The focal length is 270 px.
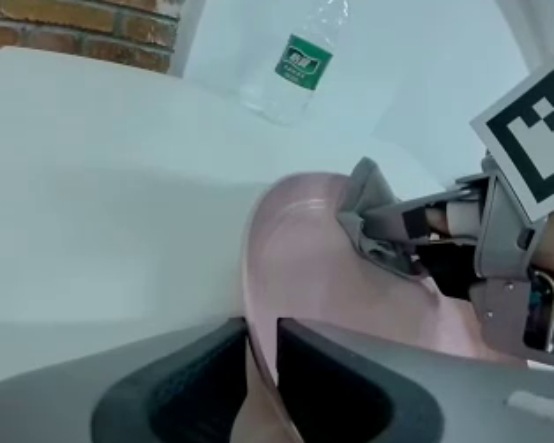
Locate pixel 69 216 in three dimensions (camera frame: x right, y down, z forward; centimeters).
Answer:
(-12.1, -0.1, 13.0)

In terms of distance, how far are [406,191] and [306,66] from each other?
0.822 ft

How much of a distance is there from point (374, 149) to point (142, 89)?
1.402ft

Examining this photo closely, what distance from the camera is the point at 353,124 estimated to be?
52.8 cm

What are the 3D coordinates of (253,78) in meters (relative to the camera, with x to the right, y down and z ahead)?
(-0.036, -0.225, 0.380)

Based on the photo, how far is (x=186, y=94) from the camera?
312 millimetres

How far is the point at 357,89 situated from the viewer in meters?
0.464

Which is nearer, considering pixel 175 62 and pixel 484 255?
pixel 484 255

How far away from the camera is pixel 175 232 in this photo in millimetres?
162

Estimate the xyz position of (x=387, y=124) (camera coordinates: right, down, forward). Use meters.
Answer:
(0.307, -0.262, 0.678)

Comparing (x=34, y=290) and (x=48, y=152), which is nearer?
(x=34, y=290)

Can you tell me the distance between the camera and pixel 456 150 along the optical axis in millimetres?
916

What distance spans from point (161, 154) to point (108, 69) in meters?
0.192

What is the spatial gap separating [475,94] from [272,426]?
1.052 m

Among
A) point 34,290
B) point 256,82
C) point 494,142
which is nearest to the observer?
point 34,290

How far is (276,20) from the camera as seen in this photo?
323 millimetres

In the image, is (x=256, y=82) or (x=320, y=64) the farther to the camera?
(x=256, y=82)

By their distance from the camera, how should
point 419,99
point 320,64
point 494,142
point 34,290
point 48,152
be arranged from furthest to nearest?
point 419,99 > point 320,64 > point 48,152 > point 494,142 > point 34,290

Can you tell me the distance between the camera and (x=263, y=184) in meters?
0.245

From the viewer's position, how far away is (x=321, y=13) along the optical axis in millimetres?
274

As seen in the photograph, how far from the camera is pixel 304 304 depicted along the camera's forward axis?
0.511 ft

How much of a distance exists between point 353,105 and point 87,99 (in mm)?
458

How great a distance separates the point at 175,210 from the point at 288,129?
0.819 ft
